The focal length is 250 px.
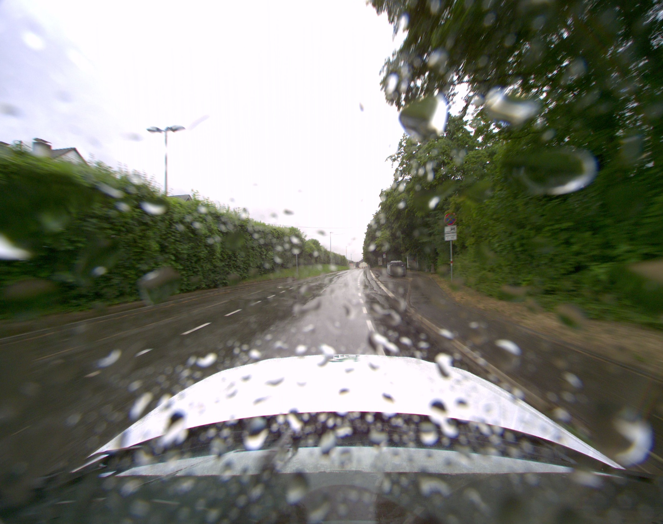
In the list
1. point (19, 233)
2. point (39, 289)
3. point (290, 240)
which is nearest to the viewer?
point (19, 233)

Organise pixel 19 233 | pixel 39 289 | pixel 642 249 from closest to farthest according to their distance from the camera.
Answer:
pixel 642 249 → pixel 19 233 → pixel 39 289

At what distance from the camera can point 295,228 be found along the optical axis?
3005 cm

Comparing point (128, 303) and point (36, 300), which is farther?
point (128, 303)

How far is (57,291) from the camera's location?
707cm

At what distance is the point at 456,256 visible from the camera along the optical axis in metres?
11.8

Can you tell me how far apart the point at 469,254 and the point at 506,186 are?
3.58 metres

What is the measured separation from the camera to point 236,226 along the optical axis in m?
16.2

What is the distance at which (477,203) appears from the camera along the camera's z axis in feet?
30.6

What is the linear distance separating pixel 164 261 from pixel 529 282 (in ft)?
42.6

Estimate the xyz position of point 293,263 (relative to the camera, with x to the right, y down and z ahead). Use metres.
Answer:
(-5.13, 0.35, 29.50)

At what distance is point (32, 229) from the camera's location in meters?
6.25

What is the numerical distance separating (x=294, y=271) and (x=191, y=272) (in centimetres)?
1531

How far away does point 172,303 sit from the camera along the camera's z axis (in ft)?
32.9

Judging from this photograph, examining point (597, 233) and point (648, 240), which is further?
point (597, 233)

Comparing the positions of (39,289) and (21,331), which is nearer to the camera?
(21,331)

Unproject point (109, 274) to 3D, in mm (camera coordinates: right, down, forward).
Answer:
(-7657, 467, 8393)

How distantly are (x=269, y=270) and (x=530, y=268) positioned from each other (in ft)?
64.8

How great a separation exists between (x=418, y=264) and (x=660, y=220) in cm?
2902

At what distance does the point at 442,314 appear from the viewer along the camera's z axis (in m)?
6.56

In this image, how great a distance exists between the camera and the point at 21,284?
633 centimetres

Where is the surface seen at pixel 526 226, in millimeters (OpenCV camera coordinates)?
(5477, -973, 7161)

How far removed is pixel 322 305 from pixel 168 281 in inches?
301
